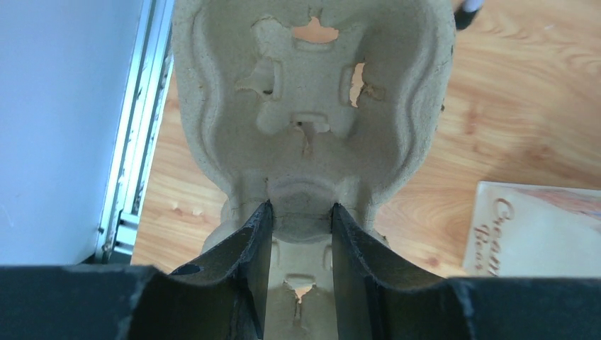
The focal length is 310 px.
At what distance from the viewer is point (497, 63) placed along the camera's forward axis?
0.320 metres

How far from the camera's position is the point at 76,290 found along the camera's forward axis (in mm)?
32

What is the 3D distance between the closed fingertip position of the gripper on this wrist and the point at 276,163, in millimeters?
25

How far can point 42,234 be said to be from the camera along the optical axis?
0.313 m

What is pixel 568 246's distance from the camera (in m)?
0.229

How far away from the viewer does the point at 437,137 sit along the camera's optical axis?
0.335 metres

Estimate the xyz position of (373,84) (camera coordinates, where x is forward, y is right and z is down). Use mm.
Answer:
(138, 30, -40)

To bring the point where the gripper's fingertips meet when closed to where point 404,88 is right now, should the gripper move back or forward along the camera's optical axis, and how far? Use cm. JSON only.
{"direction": "back", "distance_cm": 2.8}

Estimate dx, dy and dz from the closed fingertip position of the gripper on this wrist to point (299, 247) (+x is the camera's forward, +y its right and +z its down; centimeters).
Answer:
(0.9, -0.2, 2.1)

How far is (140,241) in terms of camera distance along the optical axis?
359 mm

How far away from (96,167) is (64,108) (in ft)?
0.318

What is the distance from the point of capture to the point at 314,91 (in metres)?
0.154

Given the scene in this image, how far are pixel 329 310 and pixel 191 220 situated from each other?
240mm

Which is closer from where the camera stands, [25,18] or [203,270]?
[203,270]

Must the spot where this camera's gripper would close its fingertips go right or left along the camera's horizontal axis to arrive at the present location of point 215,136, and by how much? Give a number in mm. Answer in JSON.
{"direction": "left", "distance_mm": 38}

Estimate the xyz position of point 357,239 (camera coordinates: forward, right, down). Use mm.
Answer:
(98, 16, 21)

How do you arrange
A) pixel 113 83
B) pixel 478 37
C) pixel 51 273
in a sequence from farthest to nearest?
pixel 113 83 > pixel 478 37 > pixel 51 273

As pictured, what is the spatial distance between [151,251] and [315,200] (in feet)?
0.986

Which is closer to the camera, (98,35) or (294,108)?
(294,108)

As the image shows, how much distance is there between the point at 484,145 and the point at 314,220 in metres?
0.278

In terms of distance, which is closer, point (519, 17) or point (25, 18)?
point (25, 18)

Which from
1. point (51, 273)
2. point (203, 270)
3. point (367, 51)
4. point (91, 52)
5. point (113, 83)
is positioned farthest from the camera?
point (113, 83)

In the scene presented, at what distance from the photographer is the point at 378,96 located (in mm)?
136

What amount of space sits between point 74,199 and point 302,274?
319mm

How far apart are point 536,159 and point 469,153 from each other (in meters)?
0.077

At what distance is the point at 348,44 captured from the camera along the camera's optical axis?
14.3 centimetres

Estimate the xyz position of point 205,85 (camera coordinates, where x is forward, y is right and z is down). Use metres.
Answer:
(0.123, -0.041, -0.035)
